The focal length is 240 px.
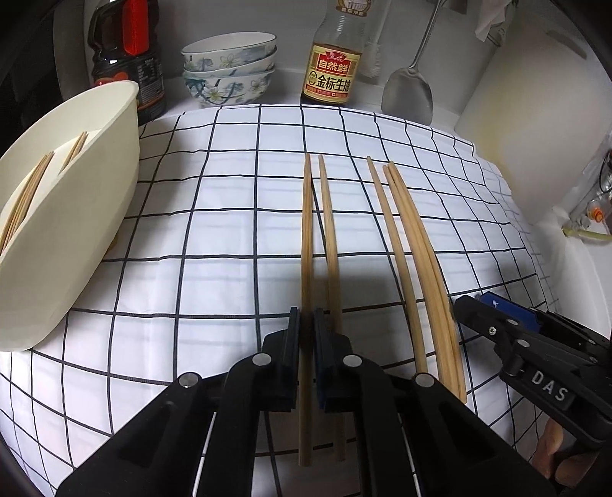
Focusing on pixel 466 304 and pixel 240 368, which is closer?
pixel 240 368

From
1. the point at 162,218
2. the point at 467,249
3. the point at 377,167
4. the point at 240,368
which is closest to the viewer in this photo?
the point at 240,368

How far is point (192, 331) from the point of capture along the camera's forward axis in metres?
0.11

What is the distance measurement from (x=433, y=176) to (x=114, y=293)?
0.33 m

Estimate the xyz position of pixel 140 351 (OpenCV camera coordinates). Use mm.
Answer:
(-93, 54, 100)

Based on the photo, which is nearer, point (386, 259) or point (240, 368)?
point (240, 368)

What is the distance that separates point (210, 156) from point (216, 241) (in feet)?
0.32

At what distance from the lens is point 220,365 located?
10.8 cm

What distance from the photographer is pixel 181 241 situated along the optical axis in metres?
0.14

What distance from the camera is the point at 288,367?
2.89 inches

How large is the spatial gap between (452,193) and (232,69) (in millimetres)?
284

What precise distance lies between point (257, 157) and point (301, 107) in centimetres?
9.8

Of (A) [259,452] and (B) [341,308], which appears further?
(B) [341,308]

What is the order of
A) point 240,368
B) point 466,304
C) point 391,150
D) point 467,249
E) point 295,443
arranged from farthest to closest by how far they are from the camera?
1. point 391,150
2. point 467,249
3. point 466,304
4. point 295,443
5. point 240,368

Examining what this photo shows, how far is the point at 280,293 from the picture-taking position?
0.449 ft

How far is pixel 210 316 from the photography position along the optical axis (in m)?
0.12

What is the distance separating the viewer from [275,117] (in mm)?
220

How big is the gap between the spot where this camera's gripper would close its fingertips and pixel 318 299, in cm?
1.4

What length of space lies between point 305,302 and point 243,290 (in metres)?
0.04

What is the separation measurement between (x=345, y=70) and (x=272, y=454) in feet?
1.18

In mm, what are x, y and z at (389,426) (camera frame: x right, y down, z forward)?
(22, 44, 46)

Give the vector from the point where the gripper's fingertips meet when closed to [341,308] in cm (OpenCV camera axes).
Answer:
(2.1, -0.3, 0.8)

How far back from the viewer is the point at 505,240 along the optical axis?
0.21 metres

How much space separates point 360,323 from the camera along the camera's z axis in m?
0.14

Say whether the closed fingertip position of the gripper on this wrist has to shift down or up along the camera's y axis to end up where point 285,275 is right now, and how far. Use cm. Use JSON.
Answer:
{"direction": "up", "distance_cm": 2.3}

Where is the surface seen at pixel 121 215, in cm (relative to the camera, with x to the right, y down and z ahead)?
(-13.0, -2.8, 12.7)

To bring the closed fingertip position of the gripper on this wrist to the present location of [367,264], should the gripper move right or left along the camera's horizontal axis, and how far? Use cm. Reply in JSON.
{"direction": "right", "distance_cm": 4.2}
